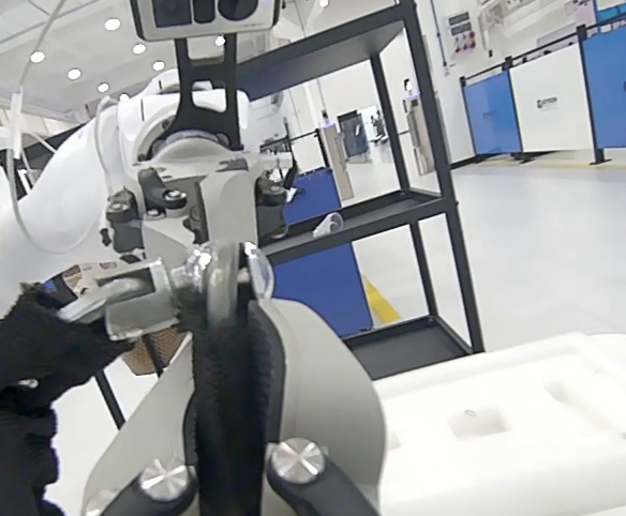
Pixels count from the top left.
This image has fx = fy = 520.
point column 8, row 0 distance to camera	6091 mm
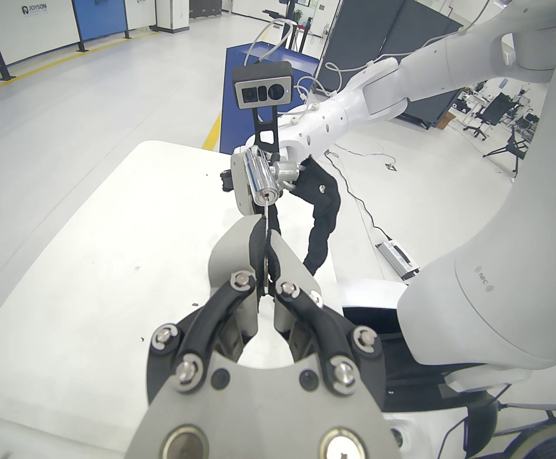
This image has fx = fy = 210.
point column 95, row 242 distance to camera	402 mm
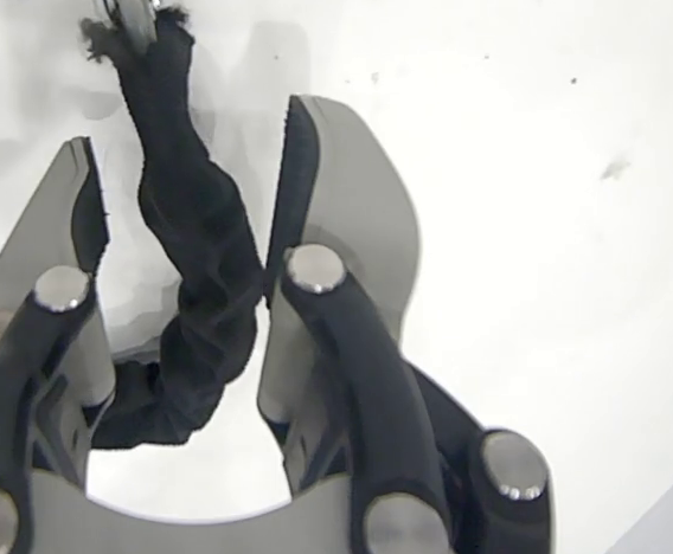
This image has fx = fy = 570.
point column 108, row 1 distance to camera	99 mm
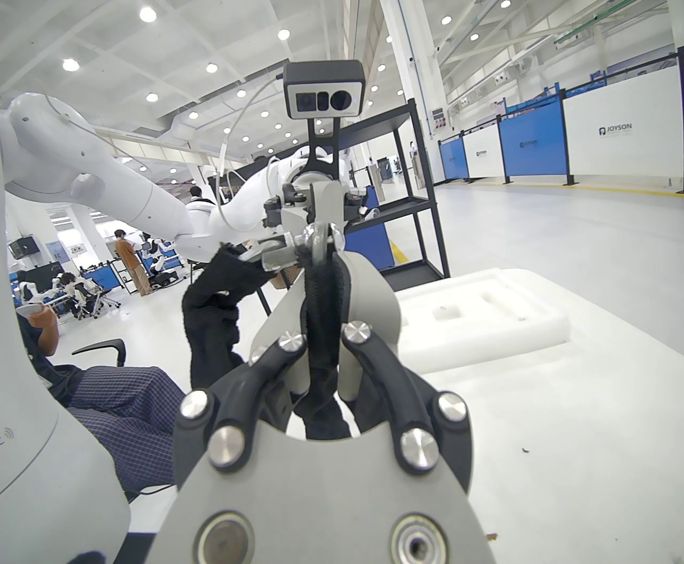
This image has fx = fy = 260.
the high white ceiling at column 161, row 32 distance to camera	3822 mm
